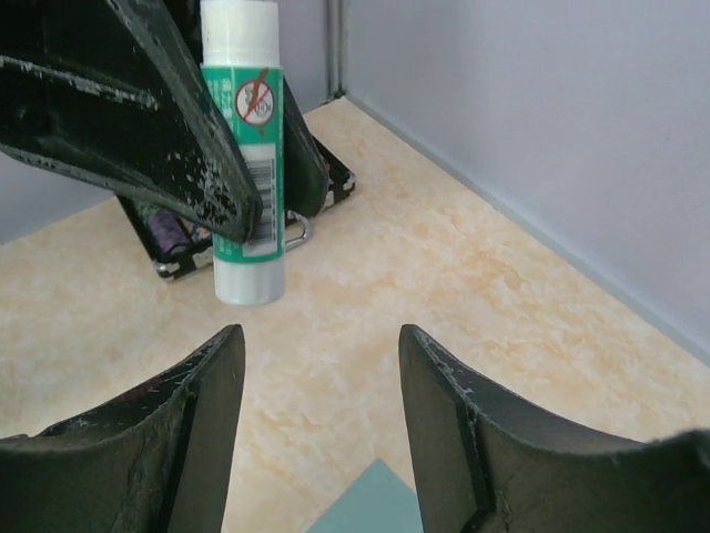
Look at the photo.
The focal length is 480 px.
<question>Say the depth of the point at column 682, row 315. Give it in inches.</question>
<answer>23.2 inches from the camera.</answer>
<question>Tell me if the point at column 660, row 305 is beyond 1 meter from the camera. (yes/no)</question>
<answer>no</answer>
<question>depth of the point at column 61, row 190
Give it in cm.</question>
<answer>About 70.2 centimeters from the camera.</answer>
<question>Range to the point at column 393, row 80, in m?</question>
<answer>About 0.798 meters from the camera.</answer>
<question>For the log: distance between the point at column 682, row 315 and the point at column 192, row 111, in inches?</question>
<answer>25.8 inches or so.</answer>
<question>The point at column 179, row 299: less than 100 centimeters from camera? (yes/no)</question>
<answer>yes</answer>
